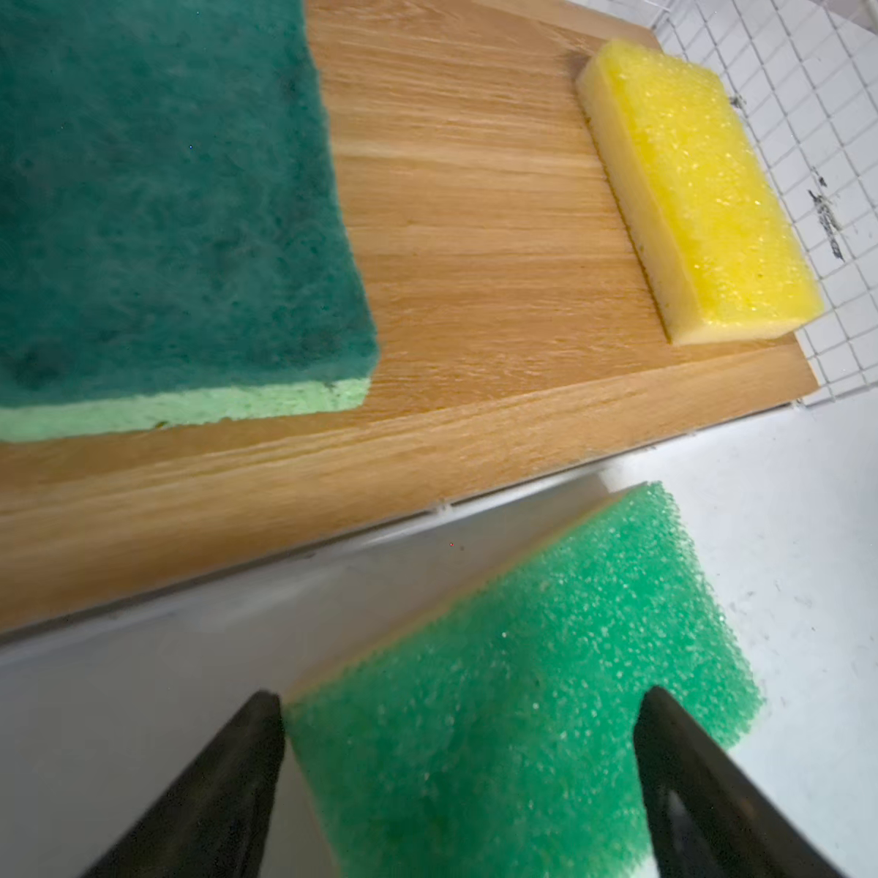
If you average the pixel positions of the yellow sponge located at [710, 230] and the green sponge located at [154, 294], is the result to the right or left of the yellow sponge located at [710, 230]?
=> Left.
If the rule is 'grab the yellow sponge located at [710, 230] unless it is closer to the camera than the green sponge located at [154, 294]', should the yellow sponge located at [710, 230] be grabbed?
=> Yes.
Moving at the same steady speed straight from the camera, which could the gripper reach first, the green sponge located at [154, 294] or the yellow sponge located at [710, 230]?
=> The green sponge.
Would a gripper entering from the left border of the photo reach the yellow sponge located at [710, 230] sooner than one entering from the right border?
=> No.
